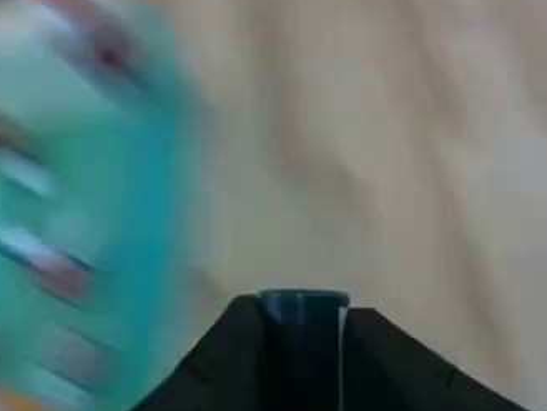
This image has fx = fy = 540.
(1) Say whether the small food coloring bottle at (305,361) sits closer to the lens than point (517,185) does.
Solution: yes
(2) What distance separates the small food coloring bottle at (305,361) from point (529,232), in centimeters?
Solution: 17.8 centimeters
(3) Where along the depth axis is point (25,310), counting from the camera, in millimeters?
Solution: 300 millimeters
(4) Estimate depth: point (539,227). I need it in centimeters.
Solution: 23.3 centimeters
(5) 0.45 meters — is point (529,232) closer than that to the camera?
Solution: yes
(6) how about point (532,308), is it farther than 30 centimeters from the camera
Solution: no
